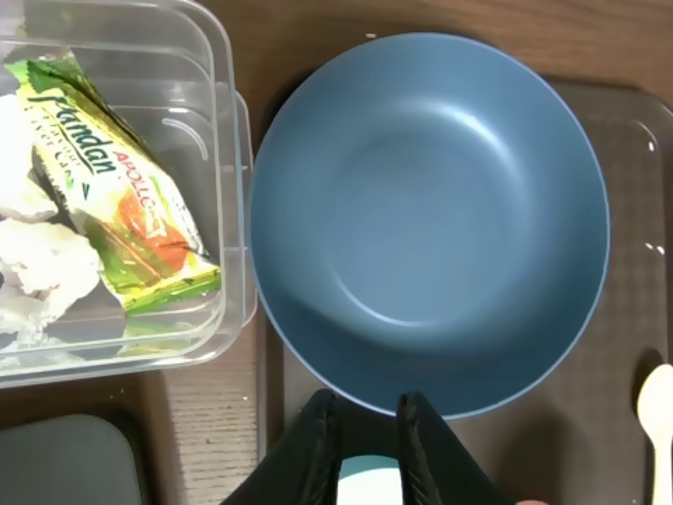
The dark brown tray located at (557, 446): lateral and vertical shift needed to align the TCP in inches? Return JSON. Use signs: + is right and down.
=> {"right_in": 5.1, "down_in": 7.0}
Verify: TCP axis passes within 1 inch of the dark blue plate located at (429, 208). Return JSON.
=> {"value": false}
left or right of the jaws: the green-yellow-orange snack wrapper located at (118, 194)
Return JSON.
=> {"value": "left"}
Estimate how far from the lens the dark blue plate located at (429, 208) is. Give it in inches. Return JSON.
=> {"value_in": 11.3}
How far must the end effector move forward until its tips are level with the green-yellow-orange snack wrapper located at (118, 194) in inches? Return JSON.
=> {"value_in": 5.9}
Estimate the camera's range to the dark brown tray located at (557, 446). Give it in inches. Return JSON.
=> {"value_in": 12.0}
